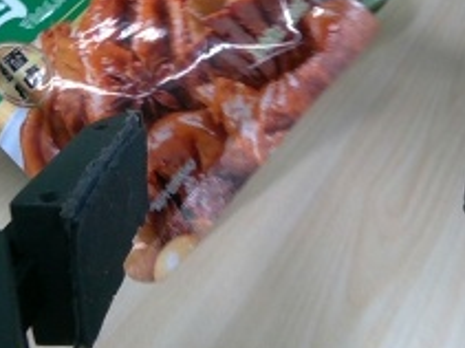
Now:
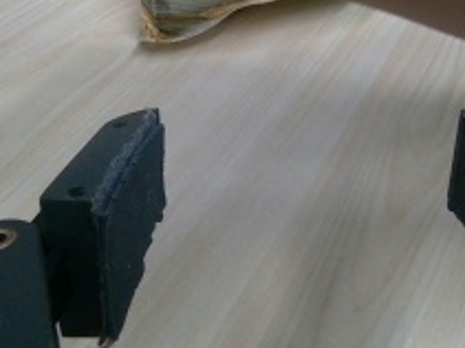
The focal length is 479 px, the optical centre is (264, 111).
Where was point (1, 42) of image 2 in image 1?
out of view
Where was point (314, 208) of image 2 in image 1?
[271, 292]
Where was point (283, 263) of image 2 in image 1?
out of view
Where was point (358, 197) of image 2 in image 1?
[318, 282]
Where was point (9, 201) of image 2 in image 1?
out of view
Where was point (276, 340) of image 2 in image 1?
out of view
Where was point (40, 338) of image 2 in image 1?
on the gripper
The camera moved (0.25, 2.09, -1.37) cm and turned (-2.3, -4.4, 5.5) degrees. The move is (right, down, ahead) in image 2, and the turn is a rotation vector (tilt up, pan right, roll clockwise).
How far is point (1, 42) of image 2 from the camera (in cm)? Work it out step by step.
In image 1: out of view, so can't triangulate
Estimated depth ≈ 25.7 cm
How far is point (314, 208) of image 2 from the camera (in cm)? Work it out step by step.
In image 1: (271, 292)
Lens distortion: small
With the camera's turn undone = (271, 292) rotated by (2.3, 4.4, -5.5) degrees = (324, 268)
Disparity in y = 268 - 208 = 60 px
Pixels from centre = 268 - 111 = 157 px
Depth = (focal length * move down - pixels from centre * move ahead) / disparity = (479 * 2.09 - 157 * (-1.37)) / 60 = (1001.11 - (-215.09)) / 60 = 1216.2 / 60 = 20.3 cm
